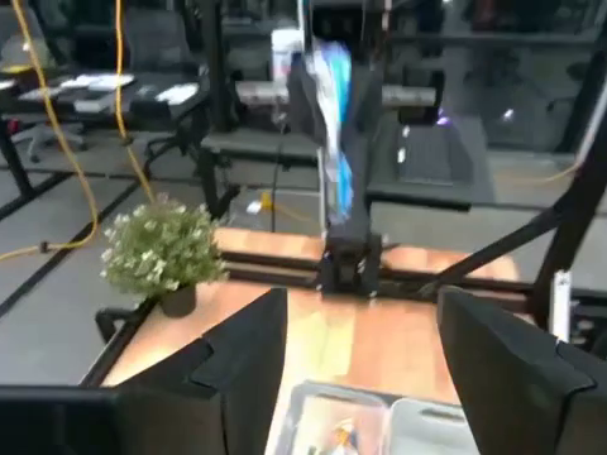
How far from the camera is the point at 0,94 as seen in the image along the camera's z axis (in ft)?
7.06

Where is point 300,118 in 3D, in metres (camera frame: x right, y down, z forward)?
(-0.002, -0.094, 0.354)

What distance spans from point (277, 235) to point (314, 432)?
1.645 ft

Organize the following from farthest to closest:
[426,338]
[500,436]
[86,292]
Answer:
[86,292] → [426,338] → [500,436]

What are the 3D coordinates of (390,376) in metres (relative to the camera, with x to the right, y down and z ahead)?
(0.142, 0.243, 0.661)

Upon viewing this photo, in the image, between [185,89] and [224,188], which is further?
[224,188]

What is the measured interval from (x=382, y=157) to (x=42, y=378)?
1.64 m

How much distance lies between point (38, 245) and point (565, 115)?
13.192ft

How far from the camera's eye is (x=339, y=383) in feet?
2.14

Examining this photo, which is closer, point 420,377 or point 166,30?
point 420,377

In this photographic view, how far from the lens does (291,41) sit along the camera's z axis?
1.32m

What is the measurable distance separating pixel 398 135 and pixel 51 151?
3.61 meters

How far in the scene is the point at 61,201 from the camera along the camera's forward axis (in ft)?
9.82

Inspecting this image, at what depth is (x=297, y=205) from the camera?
9.194 feet

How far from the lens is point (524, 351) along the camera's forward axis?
6.8 cm

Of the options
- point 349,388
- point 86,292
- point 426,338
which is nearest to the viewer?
point 349,388

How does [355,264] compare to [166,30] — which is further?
[166,30]

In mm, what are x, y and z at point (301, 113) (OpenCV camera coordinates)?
(-1, -98, 352)

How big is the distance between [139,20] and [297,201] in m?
1.95

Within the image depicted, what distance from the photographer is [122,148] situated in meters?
3.80

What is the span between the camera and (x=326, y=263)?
85.6 centimetres

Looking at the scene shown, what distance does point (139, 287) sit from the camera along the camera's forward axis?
677mm

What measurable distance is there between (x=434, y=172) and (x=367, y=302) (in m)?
0.47
